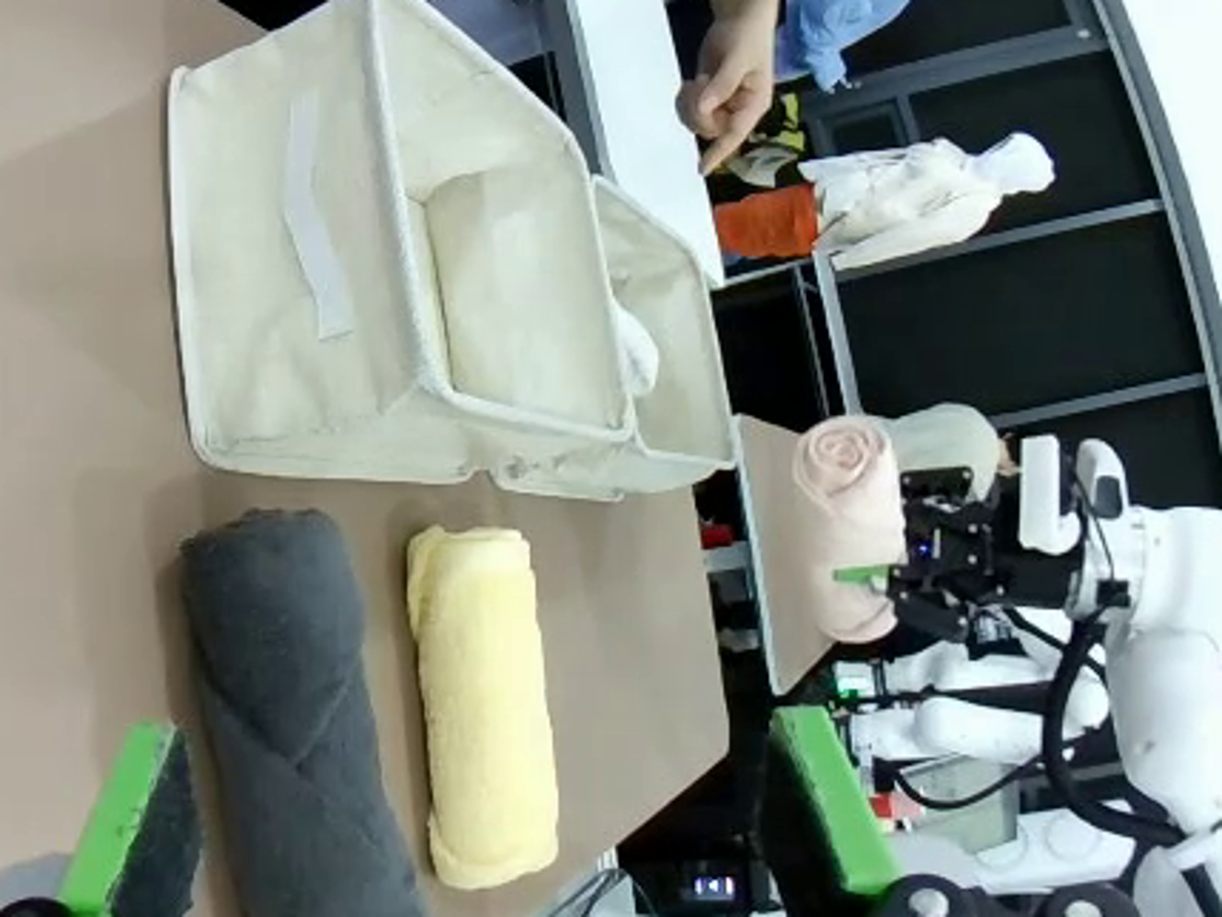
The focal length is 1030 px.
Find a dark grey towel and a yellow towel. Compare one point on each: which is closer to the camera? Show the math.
Dark grey towel: pixel (317, 852), depth ≈ 41.0 cm
Yellow towel: pixel (471, 593), depth ≈ 59.5 cm
Comparison: 41.0 < 59.5
Closer: dark grey towel
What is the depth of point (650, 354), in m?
0.92
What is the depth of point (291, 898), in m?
0.41
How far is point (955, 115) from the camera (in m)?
4.23
